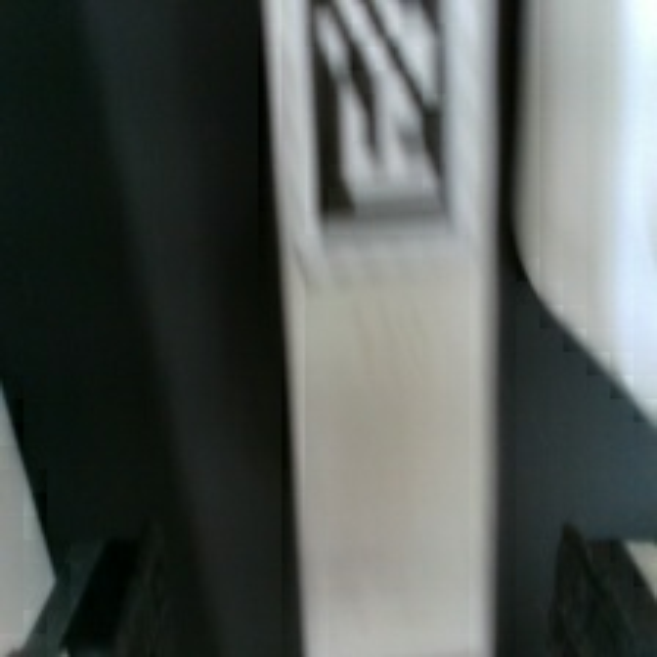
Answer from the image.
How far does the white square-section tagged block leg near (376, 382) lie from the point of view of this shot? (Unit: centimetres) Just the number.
7.3

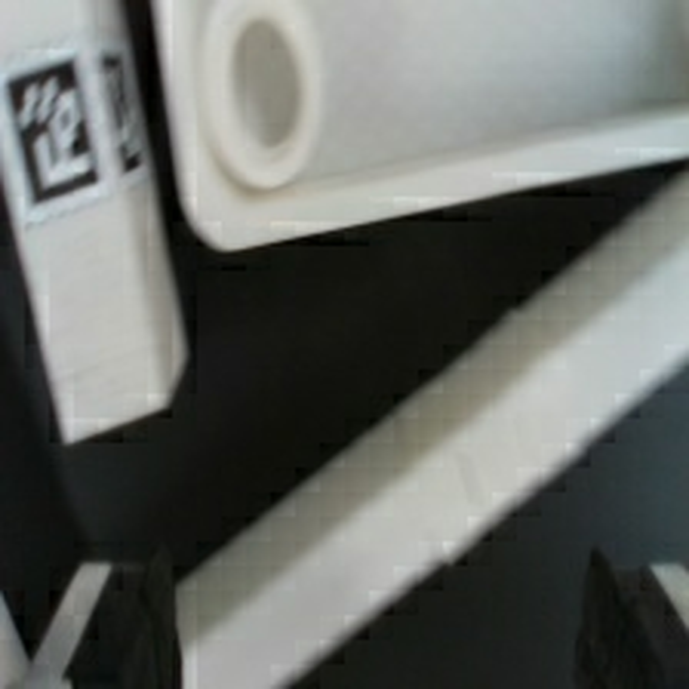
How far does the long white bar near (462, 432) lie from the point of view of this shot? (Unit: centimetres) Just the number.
16.0

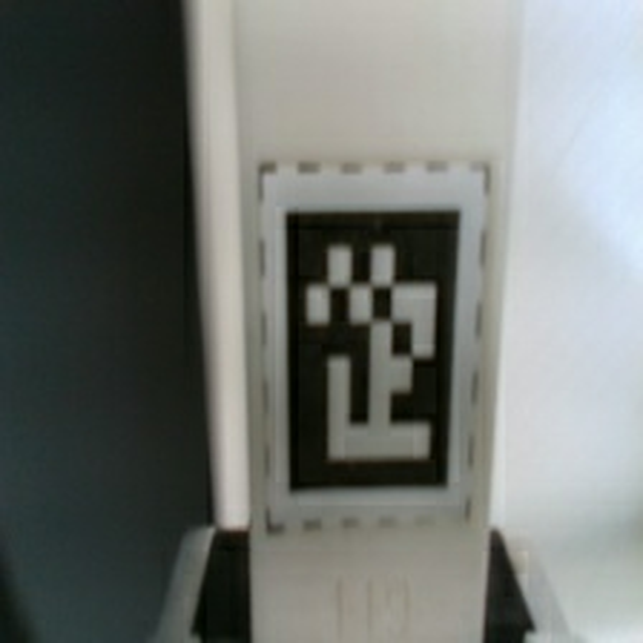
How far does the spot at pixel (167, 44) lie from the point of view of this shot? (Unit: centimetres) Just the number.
13.7

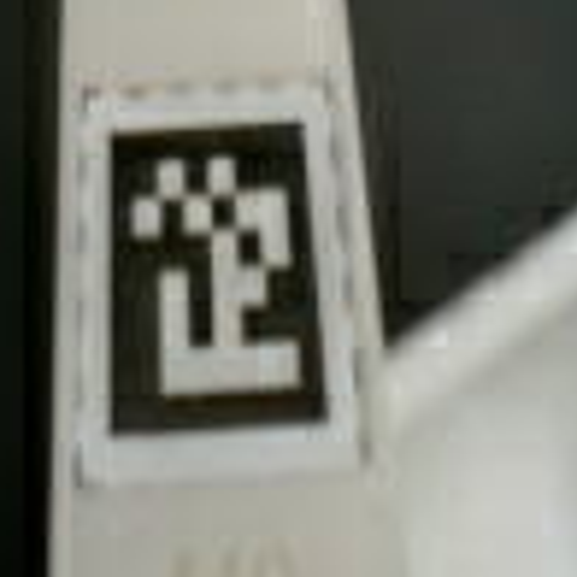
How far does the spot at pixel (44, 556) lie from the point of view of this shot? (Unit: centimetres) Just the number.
18.0

